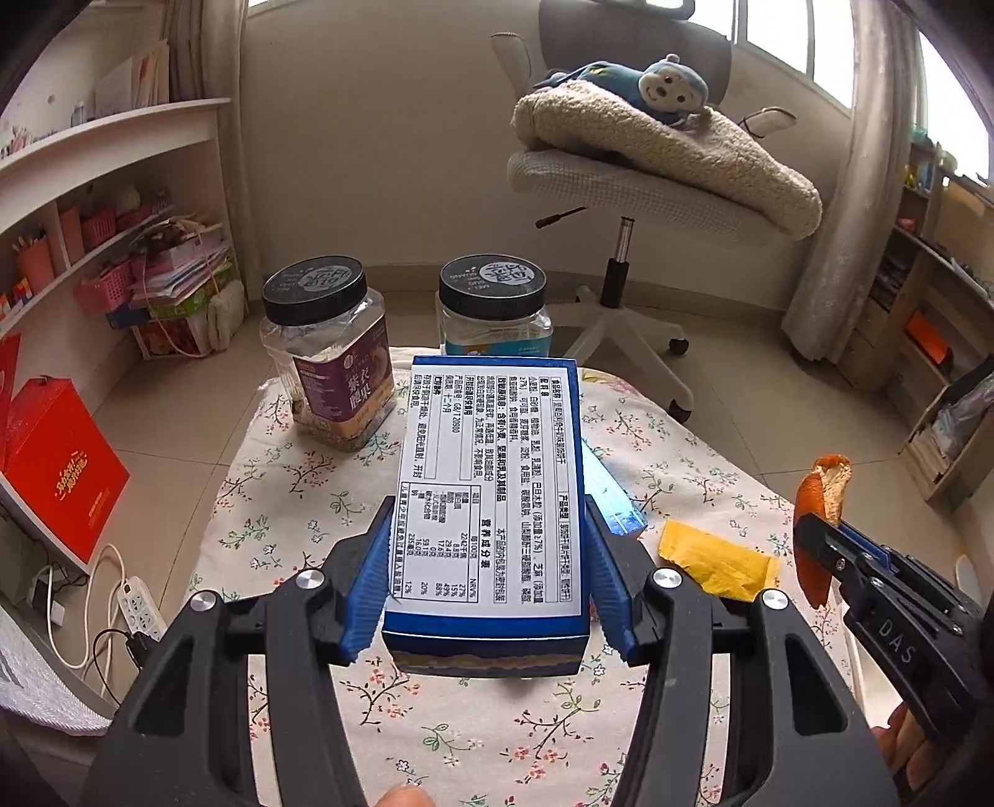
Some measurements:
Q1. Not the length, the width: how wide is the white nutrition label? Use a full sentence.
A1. For the white nutrition label, the width is 5.1 cm.

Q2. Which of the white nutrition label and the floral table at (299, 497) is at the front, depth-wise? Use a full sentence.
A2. Of the two, the white nutrition label and the floral table, the one nearest the camera is the white nutrition label.

